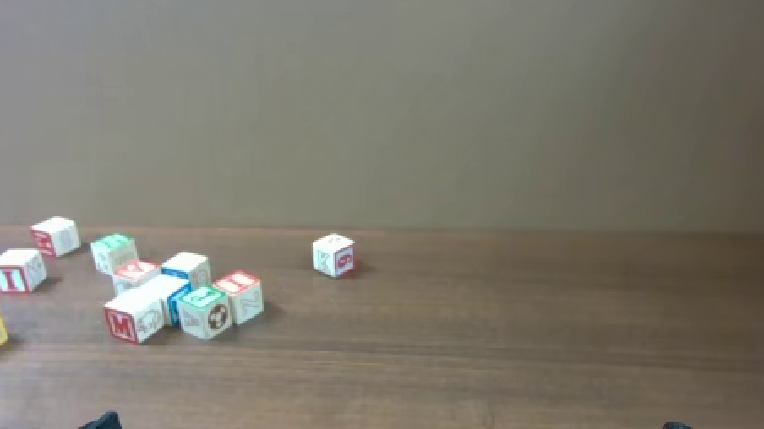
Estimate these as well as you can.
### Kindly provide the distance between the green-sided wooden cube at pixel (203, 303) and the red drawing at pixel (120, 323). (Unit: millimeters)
67 millimeters or so.

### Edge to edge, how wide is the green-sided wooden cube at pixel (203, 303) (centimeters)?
Maybe 3.8 centimeters.

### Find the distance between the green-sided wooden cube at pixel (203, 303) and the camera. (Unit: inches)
I'd say 16.9 inches.

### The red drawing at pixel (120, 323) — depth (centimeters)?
42.8 centimeters from the camera.

